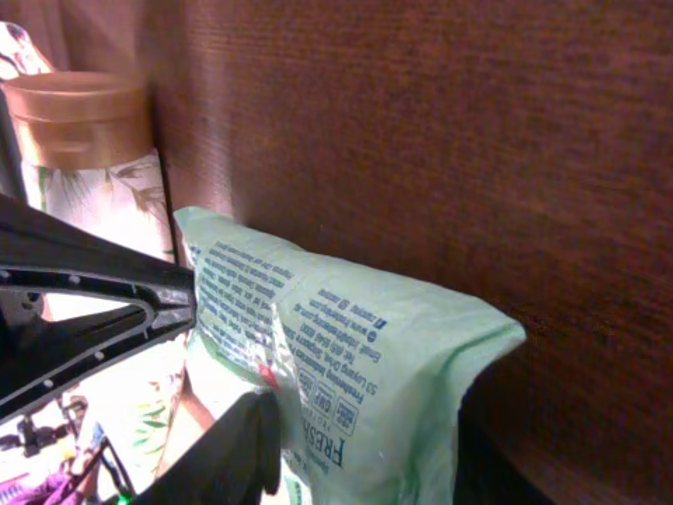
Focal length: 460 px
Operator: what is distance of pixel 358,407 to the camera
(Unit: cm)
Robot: 7.8
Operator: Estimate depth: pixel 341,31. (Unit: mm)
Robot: 91
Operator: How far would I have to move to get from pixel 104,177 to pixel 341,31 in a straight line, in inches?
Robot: 4.8
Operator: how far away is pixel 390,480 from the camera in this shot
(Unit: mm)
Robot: 77
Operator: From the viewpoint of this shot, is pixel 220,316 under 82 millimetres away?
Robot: Nope
